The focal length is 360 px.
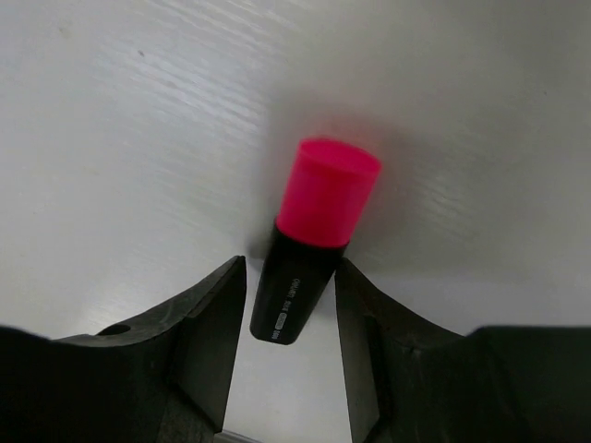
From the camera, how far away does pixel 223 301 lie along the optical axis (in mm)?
108

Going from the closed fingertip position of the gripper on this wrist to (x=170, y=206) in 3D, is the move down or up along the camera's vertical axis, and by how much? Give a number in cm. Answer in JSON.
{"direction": "up", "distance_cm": 2.4}

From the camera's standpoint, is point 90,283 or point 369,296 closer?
point 369,296

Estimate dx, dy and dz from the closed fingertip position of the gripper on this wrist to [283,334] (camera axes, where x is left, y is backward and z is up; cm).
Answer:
(0.3, -1.3, -3.3)

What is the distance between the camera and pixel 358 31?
94 mm

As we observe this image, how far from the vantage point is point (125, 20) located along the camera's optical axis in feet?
0.334

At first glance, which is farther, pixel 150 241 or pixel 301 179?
pixel 150 241

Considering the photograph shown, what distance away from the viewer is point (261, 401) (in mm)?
237

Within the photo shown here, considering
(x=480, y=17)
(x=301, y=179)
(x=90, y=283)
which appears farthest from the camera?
(x=90, y=283)

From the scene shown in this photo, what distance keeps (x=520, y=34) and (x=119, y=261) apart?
17.5 centimetres

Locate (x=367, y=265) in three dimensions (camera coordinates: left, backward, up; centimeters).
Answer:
(-2.6, -14.6, -1.9)

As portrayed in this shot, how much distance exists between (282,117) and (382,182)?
0.128 feet

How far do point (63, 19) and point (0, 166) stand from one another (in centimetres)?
7.5

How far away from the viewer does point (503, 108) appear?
0.329 feet

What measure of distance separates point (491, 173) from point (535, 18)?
0.043m

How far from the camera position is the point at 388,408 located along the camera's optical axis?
62 mm

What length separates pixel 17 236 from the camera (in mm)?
171

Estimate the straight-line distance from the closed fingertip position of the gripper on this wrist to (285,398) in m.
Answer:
0.124

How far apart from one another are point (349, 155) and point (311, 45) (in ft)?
0.107

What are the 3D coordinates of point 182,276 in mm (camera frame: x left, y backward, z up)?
(57, -169, -27)

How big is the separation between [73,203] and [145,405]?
12.0 cm

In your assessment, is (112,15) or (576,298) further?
(576,298)

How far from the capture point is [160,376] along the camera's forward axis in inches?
2.46

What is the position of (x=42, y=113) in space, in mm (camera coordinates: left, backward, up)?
(91, -125, 37)

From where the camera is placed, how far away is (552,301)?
14.2 cm

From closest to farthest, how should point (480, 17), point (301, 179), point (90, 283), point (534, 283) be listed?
point (480, 17) → point (301, 179) → point (534, 283) → point (90, 283)

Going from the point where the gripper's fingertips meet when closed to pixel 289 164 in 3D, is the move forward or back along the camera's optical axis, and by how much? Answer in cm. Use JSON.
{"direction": "back", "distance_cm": 2.7}
